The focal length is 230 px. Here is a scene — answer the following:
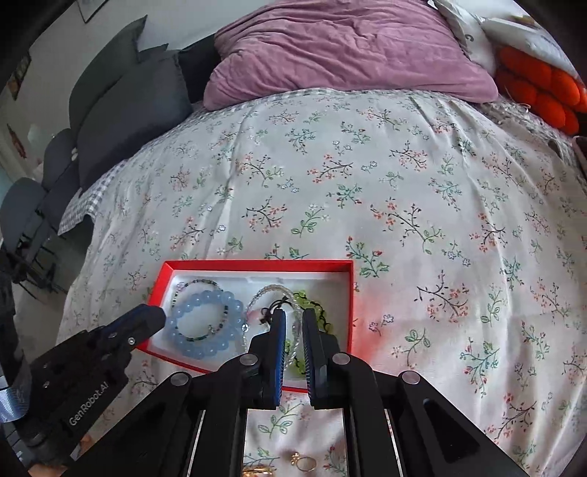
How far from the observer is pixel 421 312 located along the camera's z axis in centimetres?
17.1

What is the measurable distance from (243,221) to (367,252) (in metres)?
0.152

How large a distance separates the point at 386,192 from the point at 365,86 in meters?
0.362

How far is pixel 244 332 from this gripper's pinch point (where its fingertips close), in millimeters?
57

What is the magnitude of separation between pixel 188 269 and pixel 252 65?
1.747ft

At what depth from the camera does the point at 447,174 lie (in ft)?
0.769

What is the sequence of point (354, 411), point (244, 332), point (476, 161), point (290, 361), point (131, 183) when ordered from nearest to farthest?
point (354, 411), point (290, 361), point (244, 332), point (476, 161), point (131, 183)

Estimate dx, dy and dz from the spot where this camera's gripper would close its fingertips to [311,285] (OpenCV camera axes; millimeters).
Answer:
(12, -16, 42)

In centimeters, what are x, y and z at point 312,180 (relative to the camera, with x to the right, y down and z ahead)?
(2.3, -10.0, 28.1)

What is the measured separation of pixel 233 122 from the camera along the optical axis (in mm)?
373

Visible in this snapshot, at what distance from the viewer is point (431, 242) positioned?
20.2cm

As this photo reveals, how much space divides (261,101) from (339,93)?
16.9 cm

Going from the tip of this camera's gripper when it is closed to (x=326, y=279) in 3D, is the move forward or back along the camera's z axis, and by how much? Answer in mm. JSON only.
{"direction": "forward", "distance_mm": 40}

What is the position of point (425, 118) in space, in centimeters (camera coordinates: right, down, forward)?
(21.3, -22.7, 27.0)

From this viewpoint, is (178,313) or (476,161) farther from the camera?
(476,161)

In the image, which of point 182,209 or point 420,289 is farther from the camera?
point 182,209

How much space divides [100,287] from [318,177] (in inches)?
16.82

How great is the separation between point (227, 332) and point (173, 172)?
1.138ft

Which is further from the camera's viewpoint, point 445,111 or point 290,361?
point 445,111

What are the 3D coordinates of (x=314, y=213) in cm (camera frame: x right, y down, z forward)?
(2.3, -5.0, 25.3)

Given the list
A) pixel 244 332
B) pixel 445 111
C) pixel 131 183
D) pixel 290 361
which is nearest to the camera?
pixel 290 361

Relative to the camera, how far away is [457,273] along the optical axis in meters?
0.178

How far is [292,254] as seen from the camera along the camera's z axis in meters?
0.236

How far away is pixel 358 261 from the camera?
215mm

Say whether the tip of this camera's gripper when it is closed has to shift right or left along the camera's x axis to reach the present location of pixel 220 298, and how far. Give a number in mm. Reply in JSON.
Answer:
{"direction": "left", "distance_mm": 64}

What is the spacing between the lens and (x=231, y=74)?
42.5 centimetres

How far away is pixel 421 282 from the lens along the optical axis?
18.6 centimetres
